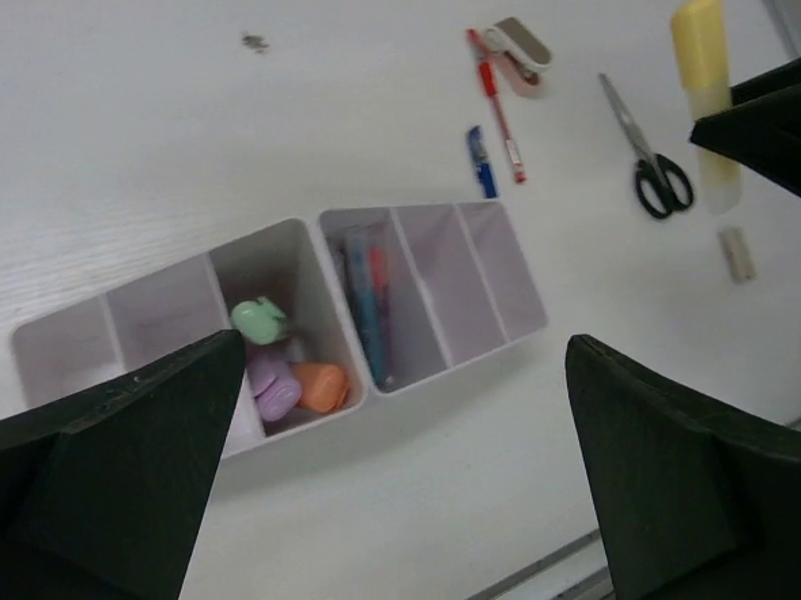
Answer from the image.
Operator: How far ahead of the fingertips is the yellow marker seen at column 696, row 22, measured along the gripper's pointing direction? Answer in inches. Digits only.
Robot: 7.1
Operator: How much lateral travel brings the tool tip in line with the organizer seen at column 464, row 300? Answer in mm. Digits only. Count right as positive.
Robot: 32
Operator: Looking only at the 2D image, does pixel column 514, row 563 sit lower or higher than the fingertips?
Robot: lower
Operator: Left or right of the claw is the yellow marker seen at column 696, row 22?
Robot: right
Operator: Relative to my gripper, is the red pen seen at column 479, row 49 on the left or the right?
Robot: right
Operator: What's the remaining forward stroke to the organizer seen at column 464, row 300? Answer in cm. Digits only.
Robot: 12.9
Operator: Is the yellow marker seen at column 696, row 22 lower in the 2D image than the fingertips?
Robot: nope
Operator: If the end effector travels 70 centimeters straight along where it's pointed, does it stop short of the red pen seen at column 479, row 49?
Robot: nope
